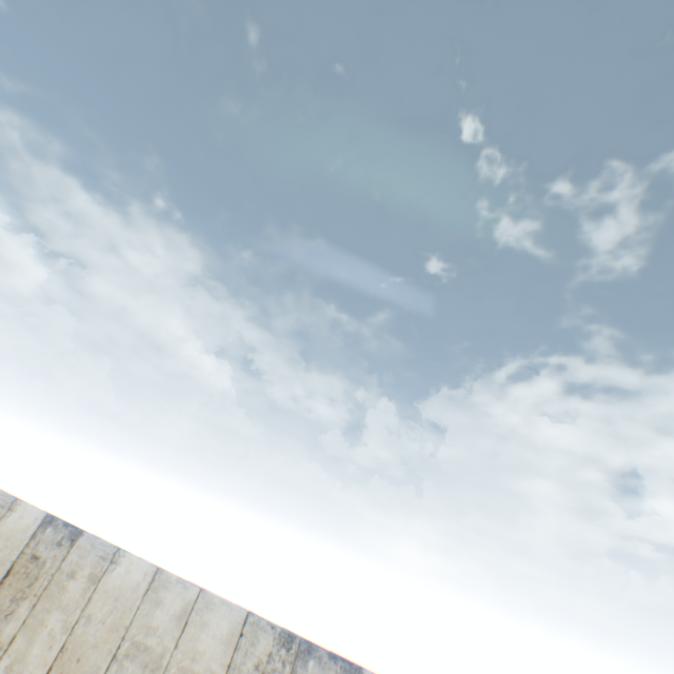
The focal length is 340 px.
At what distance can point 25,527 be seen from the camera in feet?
28.8

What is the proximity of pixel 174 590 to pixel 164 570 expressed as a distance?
19.8 inches

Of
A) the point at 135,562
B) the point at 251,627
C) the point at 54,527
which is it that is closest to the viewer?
the point at 251,627

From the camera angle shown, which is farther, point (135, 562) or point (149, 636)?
point (135, 562)

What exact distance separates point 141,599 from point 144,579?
0.37 m

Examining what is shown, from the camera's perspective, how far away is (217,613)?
23.6 ft

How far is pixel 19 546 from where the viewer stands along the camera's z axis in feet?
28.0

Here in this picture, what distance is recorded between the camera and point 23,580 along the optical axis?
806 cm

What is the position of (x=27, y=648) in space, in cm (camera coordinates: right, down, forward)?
(-670, 675, 730)

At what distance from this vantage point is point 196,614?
7.24 metres

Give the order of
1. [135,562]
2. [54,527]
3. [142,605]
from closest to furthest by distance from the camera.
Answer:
1. [142,605]
2. [135,562]
3. [54,527]

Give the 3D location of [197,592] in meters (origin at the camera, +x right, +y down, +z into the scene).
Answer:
(-3.09, 5.66, 7.46)

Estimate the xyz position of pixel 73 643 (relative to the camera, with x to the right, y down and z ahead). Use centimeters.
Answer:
(-567, 659, 724)

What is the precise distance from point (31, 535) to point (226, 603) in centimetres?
568

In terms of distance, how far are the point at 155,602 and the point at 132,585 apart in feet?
2.44

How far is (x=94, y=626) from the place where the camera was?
7371 mm

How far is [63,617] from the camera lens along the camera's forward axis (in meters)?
7.54

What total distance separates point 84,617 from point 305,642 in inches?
198

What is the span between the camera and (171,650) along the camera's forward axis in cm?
696

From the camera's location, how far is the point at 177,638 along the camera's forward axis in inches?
278

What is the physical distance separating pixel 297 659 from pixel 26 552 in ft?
23.8

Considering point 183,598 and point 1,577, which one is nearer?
point 183,598

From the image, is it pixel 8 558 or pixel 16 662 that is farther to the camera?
pixel 8 558
